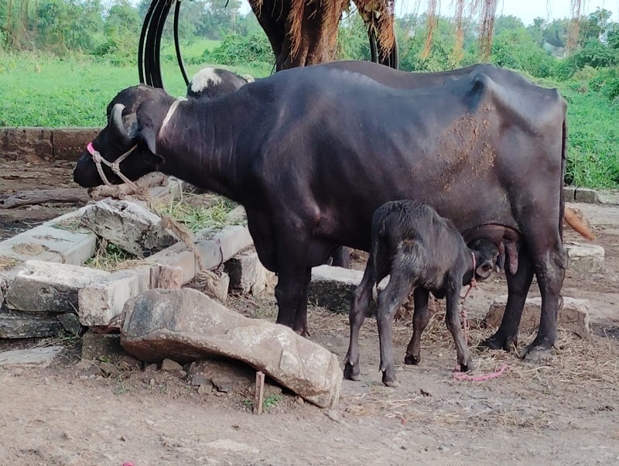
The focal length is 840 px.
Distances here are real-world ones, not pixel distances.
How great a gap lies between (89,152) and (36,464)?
2743 millimetres

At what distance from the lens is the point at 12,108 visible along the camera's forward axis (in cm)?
1670

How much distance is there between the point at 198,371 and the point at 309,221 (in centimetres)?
131

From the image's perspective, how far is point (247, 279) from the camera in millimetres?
7012

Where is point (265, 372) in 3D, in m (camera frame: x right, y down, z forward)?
(-0.22, 0.71, 4.27)

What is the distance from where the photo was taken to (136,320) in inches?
174

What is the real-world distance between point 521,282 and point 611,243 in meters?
4.73

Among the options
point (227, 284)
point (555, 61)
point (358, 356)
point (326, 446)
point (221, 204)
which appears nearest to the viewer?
point (326, 446)

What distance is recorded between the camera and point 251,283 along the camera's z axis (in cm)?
709

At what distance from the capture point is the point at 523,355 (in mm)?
5602

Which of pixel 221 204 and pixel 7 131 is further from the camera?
pixel 7 131

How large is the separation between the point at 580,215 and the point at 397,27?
10.9 ft

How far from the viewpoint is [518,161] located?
210 inches

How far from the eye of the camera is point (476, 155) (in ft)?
17.5

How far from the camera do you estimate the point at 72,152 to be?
1320 centimetres

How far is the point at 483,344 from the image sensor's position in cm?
589

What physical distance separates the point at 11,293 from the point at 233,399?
1820mm

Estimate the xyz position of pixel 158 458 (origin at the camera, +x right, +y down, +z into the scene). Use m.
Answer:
(-0.64, 0.95, 3.58)

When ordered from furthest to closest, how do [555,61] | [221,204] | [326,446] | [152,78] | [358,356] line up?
[555,61]
[152,78]
[221,204]
[358,356]
[326,446]

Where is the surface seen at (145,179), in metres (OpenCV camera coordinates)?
(-1.33, -0.44, 6.88)

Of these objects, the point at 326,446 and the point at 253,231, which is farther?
the point at 253,231

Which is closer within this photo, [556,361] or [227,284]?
[556,361]

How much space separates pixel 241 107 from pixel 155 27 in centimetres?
546
